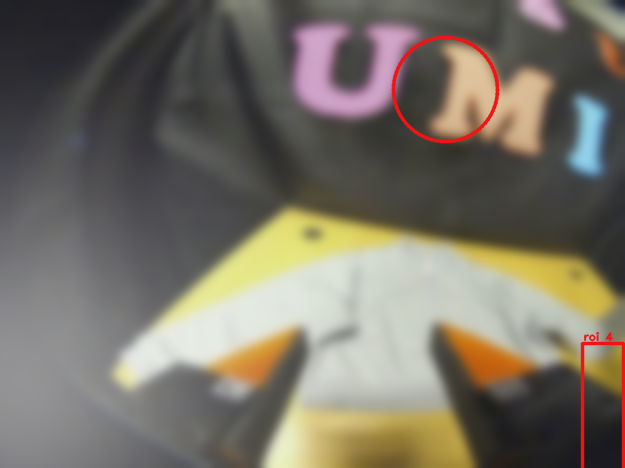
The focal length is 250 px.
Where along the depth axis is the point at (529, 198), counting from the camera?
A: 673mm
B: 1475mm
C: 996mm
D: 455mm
D
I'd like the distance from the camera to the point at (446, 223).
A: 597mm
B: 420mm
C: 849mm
A
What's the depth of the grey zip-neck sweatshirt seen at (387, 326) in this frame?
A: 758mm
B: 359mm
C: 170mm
B
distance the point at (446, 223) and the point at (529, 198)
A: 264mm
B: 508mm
A
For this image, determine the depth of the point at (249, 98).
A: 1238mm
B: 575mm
B
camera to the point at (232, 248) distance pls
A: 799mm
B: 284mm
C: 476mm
A
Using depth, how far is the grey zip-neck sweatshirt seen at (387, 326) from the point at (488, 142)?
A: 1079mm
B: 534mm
B
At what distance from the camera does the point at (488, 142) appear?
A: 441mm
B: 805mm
A
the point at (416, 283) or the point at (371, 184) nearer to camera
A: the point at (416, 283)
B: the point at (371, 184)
A
